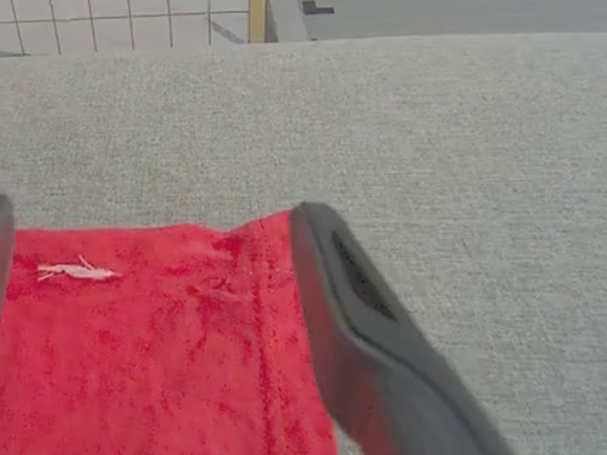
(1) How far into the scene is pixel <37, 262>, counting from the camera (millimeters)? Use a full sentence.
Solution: From the lens, pixel <37, 262> is about 225 millimeters away.
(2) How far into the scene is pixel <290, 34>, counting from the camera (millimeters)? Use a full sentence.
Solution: From the lens, pixel <290, 34> is about 929 millimeters away.
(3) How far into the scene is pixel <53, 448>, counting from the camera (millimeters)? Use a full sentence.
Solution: From the lens, pixel <53, 448> is about 183 millimeters away.
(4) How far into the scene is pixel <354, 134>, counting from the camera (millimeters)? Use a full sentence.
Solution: From the lens, pixel <354, 134> is about 301 millimeters away.
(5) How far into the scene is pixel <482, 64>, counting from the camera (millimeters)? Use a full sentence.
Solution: From the lens, pixel <482, 64> is about 355 millimeters away.
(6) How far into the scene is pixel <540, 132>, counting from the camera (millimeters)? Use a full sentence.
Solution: From the lens, pixel <540, 132> is about 309 millimeters away.
